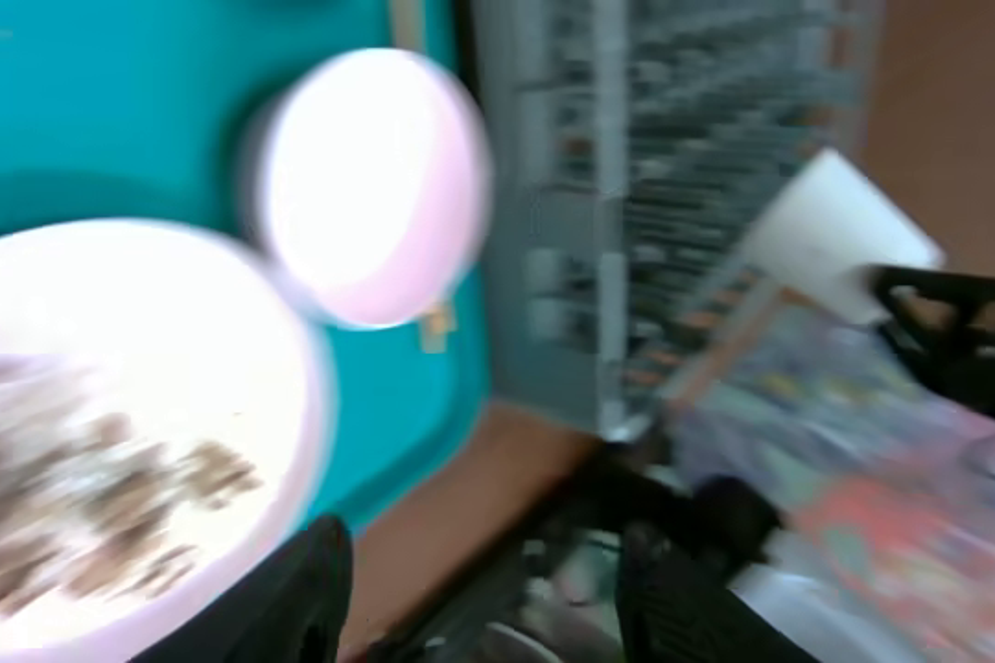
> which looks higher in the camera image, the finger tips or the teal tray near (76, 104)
The teal tray near (76, 104).
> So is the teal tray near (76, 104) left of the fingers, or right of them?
Left.
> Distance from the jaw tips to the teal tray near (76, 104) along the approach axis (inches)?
5.9 inches.
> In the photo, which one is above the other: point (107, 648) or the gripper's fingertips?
The gripper's fingertips.
